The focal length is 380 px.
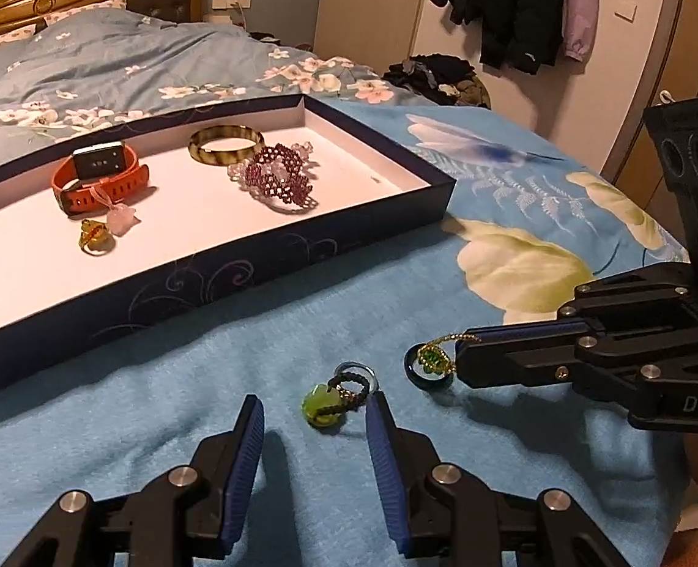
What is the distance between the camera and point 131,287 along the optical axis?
5.06 inches

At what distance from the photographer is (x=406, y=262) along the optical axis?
21.4cm

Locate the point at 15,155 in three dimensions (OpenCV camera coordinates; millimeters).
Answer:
(-427, -180, 325)

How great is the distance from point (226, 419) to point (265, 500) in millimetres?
34

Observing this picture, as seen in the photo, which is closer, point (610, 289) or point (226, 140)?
point (610, 289)

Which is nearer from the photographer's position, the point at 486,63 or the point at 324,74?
the point at 324,74

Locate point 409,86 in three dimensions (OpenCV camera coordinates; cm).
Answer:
(29.7, -91.8, 157.5)

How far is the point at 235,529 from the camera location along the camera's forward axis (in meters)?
0.067

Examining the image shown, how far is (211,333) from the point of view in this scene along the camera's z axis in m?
0.153

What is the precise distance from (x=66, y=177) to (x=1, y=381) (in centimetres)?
16.7

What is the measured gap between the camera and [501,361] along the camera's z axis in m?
0.129

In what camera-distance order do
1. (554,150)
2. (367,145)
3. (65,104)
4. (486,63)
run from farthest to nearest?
(486,63), (65,104), (554,150), (367,145)

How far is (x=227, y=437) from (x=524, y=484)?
119 millimetres

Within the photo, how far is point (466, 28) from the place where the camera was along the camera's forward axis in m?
1.477

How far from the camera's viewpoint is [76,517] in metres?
0.050

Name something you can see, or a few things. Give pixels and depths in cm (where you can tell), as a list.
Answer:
- gold ring (95,238)
- orange watch (99,176)
- dark blue tray (201,276): 15.0 cm
- brown bangle (226,144)
- pink charm (122,219): 18.9 cm
- purple beaded bracelet (283,176)

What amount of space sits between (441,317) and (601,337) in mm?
85

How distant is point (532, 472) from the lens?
0.132 meters
